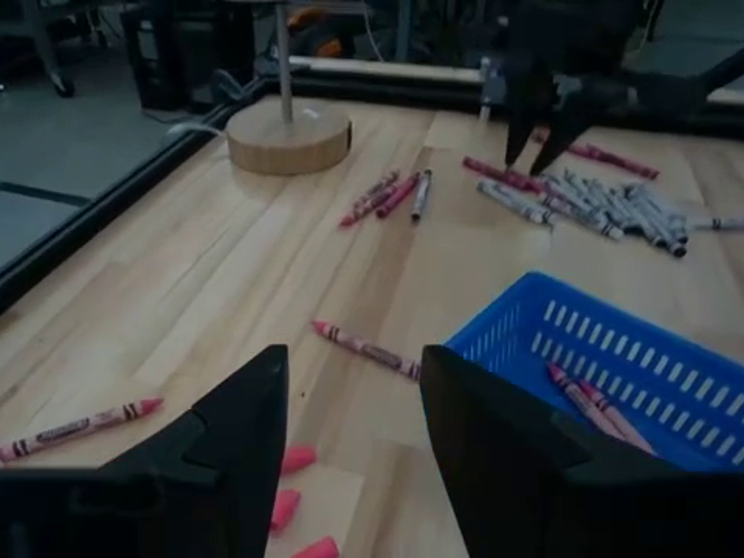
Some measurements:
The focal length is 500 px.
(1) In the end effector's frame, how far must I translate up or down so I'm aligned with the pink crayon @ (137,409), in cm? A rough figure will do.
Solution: 12 centimetres down
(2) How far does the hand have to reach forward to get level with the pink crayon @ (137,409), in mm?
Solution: about 158 millimetres
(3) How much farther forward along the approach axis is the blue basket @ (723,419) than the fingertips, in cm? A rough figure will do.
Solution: about 12 centimetres
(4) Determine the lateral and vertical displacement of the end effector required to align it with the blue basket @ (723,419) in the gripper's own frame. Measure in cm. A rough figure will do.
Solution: 20 centimetres right, then 10 centimetres down
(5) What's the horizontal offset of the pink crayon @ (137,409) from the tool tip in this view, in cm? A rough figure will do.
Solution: 12 centimetres left
